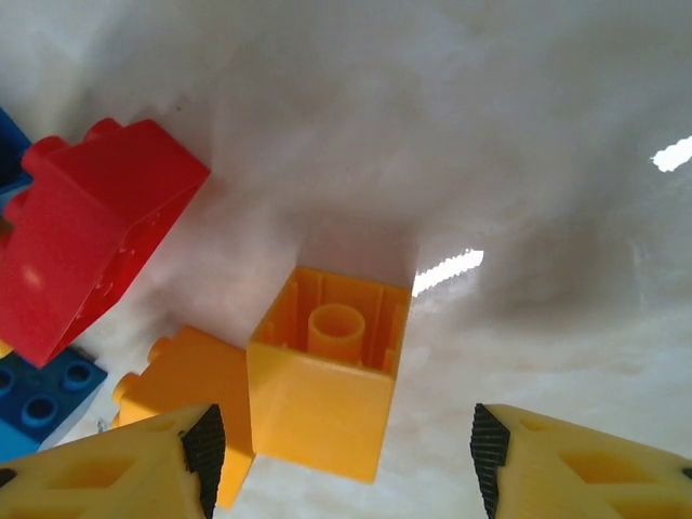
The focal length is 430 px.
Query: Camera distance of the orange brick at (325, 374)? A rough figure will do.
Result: 9 centimetres.
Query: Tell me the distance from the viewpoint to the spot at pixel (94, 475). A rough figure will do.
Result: 7 centimetres.
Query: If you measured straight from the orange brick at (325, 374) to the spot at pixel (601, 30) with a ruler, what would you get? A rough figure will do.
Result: 8 centimetres.
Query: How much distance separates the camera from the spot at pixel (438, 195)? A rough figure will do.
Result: 9 centimetres.
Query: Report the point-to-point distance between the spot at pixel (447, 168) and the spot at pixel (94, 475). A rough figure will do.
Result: 9 centimetres.
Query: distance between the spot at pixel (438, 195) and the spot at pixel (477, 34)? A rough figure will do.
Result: 3 centimetres.
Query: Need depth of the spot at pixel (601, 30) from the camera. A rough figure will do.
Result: 7 centimetres.
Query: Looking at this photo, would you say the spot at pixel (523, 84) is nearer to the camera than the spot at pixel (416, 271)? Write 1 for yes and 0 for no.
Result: 1
